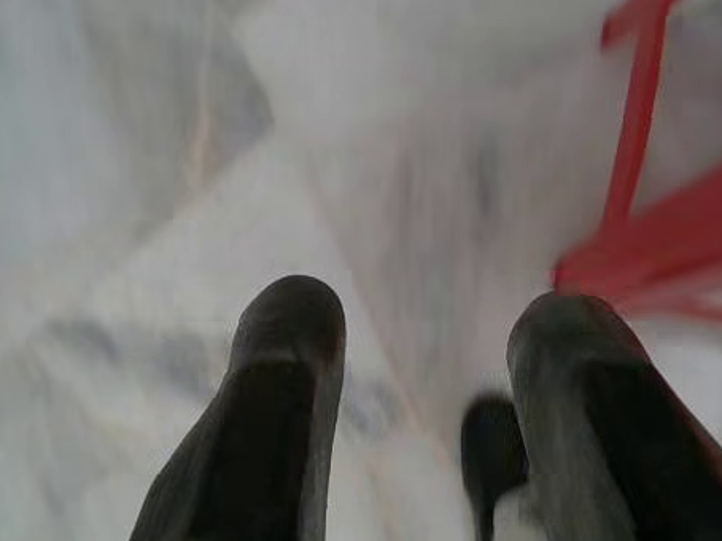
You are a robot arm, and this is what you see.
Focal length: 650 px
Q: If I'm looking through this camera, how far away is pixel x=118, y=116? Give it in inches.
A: around 28.9 in
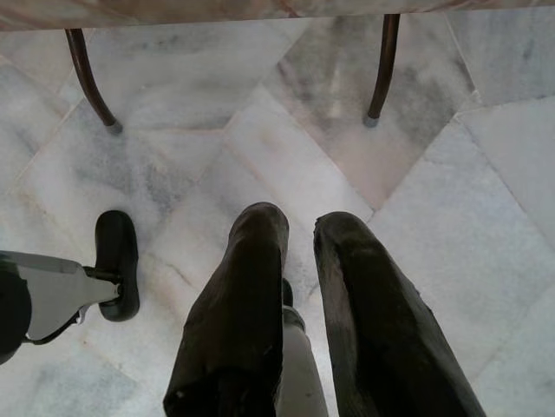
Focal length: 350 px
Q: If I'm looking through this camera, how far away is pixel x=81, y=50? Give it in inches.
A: around 20.2 in
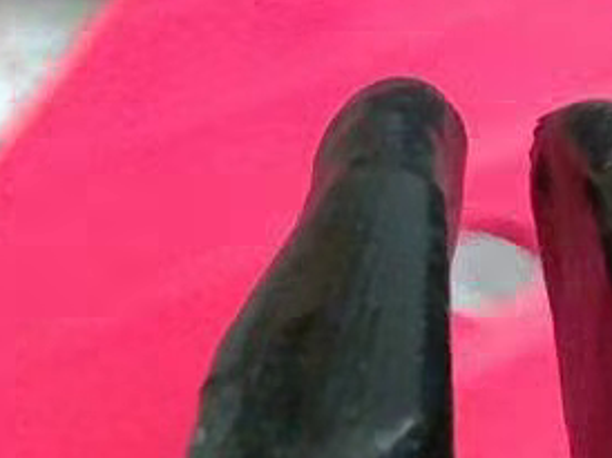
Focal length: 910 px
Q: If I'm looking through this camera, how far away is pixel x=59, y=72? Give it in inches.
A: around 10.2 in
